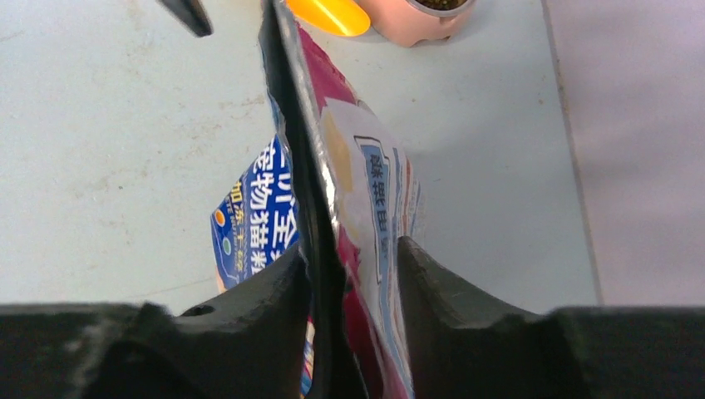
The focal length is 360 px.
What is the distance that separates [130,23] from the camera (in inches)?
13.67

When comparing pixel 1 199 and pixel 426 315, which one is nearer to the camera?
pixel 426 315

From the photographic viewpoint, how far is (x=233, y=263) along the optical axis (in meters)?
0.229

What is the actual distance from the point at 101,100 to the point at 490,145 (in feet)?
1.489

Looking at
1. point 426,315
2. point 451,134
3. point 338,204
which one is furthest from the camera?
point 451,134

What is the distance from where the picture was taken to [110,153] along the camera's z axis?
0.339m

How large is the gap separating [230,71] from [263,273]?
33.5 cm

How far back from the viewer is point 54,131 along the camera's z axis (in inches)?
12.78

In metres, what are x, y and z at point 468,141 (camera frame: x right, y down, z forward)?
(0.150, -0.078, 0.475)

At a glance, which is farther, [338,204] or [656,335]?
[338,204]

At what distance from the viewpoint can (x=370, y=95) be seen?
1.410 feet

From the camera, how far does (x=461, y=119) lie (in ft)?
1.552

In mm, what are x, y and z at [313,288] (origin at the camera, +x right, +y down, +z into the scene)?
(-13, 28, 113)

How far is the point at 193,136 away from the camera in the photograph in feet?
1.194

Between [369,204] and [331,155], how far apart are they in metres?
0.036

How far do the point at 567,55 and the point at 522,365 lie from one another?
2.031 feet

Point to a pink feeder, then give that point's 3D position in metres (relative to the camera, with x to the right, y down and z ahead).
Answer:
(416, 21), at (0.069, -0.205, 0.407)

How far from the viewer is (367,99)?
42.8 cm
